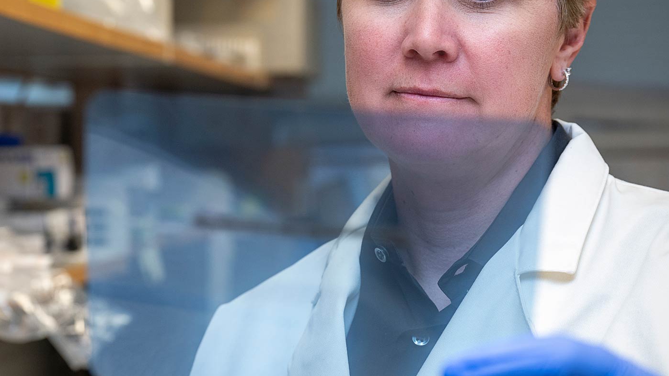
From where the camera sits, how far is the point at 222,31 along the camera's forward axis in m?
3.13

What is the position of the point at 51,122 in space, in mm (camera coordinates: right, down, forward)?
(-914, -213, 2642)

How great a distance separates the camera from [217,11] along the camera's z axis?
3179 mm

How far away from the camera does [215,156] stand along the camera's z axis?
0.78 metres

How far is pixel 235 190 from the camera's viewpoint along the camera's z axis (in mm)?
789

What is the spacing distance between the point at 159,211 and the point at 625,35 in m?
0.81

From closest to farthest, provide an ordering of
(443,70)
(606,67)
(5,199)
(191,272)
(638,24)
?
1. (443,70)
2. (191,272)
3. (606,67)
4. (638,24)
5. (5,199)

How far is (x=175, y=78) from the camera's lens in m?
2.45

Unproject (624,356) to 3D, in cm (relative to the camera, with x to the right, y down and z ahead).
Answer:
(22, 13, 67)

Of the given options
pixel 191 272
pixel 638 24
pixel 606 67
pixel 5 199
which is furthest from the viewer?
pixel 5 199

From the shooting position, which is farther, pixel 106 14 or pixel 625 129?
pixel 106 14

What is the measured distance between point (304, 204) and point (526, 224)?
19cm

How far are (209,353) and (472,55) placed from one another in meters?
0.37

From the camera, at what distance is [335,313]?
0.76 meters

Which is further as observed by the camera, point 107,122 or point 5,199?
point 5,199

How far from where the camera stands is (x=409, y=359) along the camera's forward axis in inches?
26.8

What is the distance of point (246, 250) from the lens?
0.78m

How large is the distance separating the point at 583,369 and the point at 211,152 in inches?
14.8

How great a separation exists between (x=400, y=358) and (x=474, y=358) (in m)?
0.15

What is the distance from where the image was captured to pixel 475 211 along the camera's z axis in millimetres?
718

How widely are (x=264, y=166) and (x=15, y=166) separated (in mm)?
1210

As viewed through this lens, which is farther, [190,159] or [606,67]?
[606,67]

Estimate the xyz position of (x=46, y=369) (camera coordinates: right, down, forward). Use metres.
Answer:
(-0.82, 0.52, 2.33)
